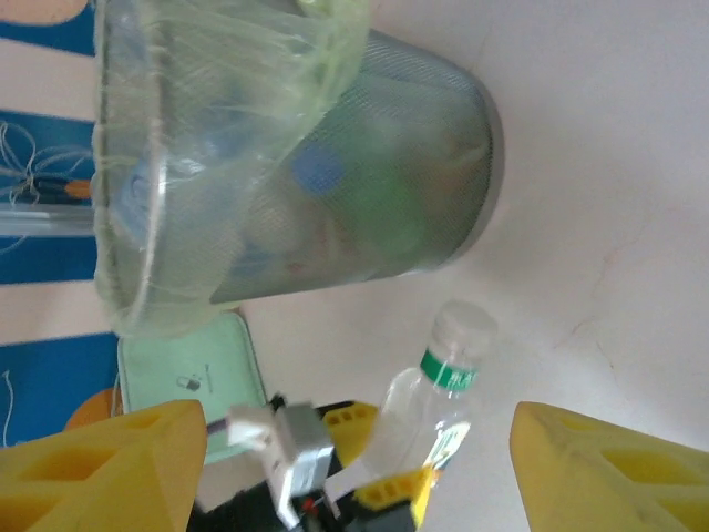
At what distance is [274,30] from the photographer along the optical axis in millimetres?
207

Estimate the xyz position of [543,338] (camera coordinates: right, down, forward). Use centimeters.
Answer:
(15.4, 5.8, 34.8)

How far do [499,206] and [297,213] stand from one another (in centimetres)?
19.9

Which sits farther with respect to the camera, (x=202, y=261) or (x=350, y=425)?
(x=350, y=425)

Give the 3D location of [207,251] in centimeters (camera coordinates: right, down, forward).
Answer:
(-7.8, -0.8, 23.5)

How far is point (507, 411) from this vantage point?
0.379 metres

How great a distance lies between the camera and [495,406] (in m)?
0.388

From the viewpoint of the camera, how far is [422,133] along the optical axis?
12.17 inches

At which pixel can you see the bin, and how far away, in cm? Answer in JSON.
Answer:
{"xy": [443, 133], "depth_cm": 32.4}

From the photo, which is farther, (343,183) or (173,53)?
(343,183)

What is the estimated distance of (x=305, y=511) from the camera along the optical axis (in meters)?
0.281

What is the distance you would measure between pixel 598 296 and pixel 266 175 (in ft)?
0.811

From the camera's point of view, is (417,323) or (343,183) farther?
(417,323)

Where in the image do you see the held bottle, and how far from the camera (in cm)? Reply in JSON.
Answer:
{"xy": [438, 405], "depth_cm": 30.2}

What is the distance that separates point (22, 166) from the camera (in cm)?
71.6

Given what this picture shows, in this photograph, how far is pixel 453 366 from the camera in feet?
0.946

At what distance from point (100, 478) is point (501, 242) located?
360 millimetres

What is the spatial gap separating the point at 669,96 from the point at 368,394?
422 millimetres

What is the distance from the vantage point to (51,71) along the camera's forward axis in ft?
1.894
